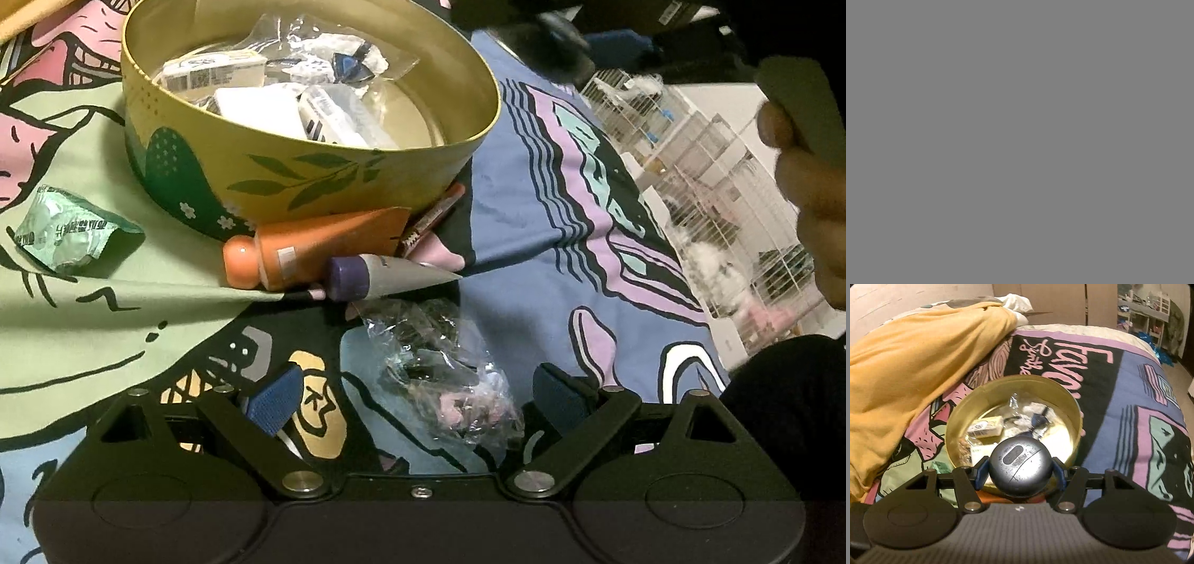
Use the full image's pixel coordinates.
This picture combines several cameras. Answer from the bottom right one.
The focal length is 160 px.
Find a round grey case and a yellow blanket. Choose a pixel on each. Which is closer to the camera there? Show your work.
Round grey case: pixel (1021, 469), depth ≈ 11.7 cm
Yellow blanket: pixel (914, 370), depth ≈ 39.7 cm
Comparison: 11.7 < 39.7
Answer: round grey case
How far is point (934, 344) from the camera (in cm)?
41.6
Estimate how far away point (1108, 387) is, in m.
0.403
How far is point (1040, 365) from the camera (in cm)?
51.8
